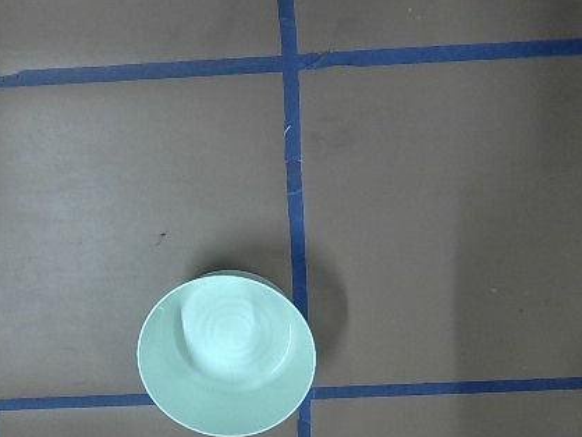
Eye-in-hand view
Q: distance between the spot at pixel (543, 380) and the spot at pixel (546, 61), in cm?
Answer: approximately 22.9 centimeters
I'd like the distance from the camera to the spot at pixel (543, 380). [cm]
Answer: approximately 47.8 centimeters
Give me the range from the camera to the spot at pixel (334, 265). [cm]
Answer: approximately 45.6 centimeters
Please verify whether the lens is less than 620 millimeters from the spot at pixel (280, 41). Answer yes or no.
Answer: yes
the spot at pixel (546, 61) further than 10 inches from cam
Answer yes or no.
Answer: yes
